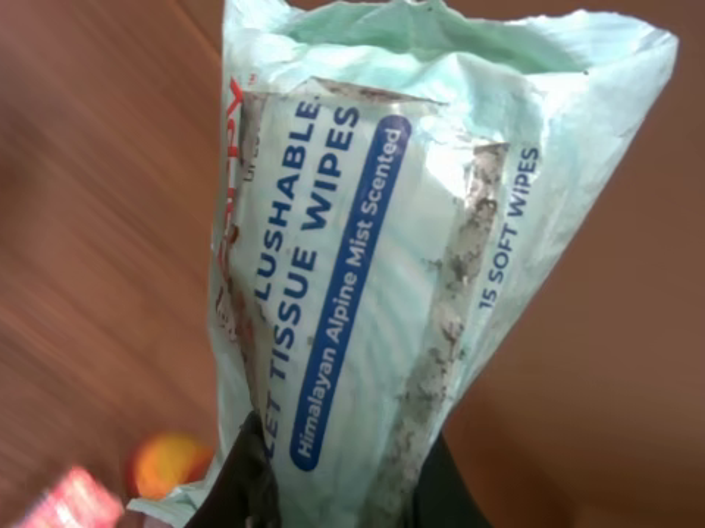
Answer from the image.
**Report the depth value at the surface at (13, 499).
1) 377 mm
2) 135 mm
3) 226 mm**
1

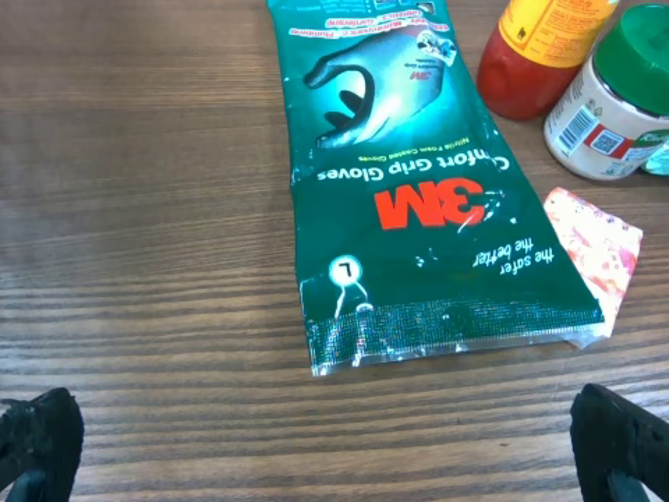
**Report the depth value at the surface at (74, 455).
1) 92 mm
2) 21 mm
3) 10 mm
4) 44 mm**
1

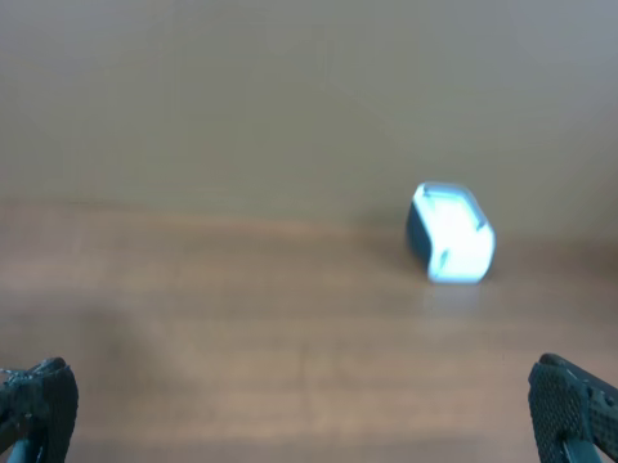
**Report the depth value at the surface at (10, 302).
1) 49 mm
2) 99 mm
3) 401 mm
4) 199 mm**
3

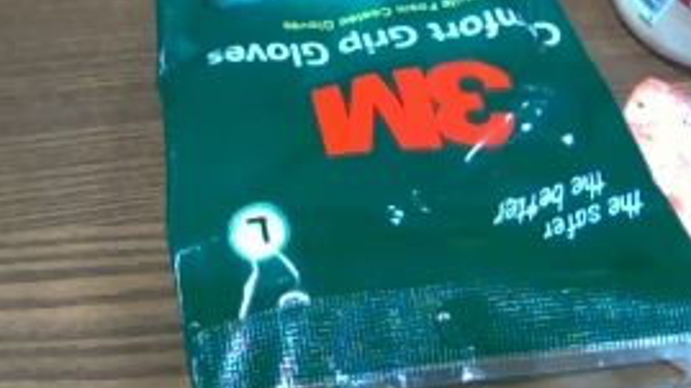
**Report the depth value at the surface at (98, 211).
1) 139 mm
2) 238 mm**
2

